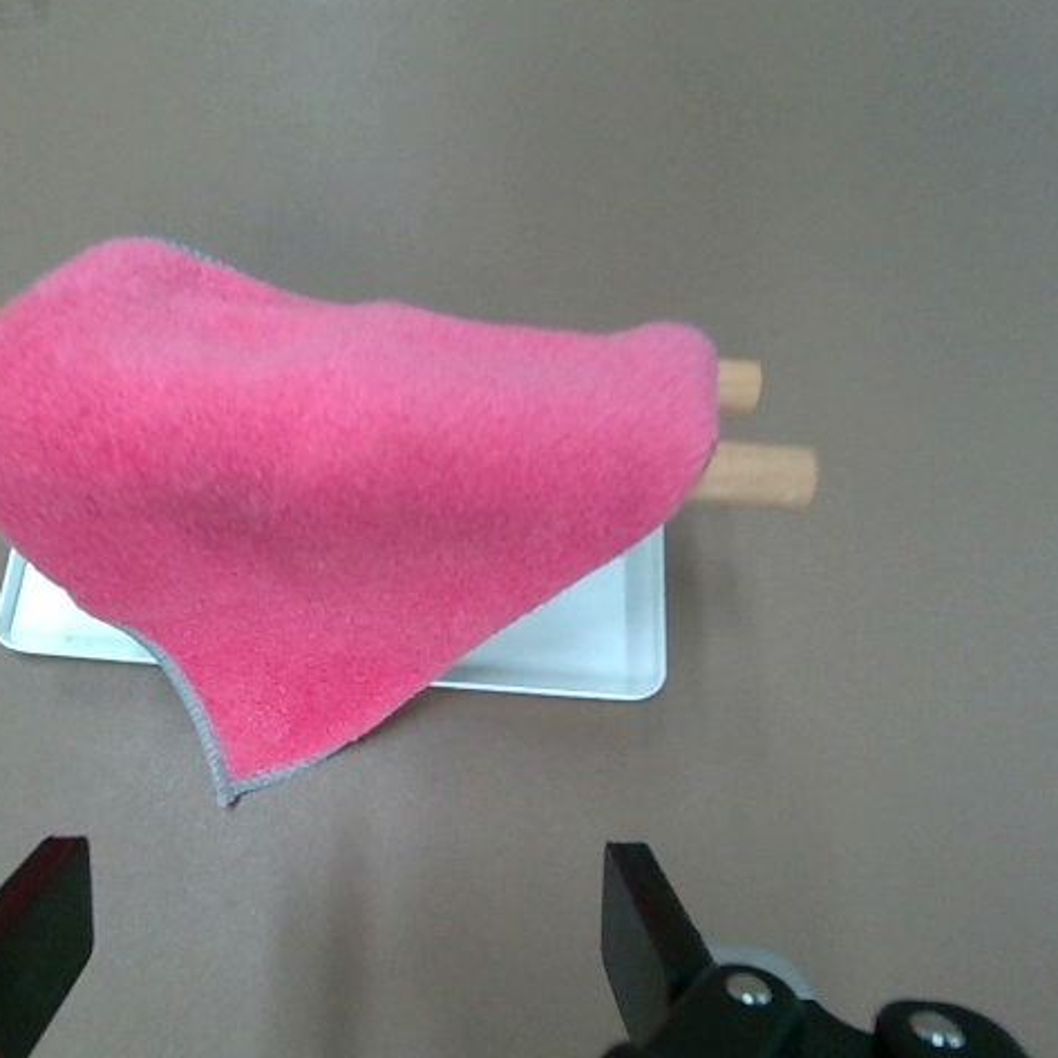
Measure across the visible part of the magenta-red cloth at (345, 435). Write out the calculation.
Real size ≈ 12.1 cm
Edges: (227, 266), (486, 637)
Size in the image = √((486 - 227)² + (637 - 266)²) = 452 px
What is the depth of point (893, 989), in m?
0.274
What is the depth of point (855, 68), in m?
0.398
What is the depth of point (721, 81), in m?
0.396
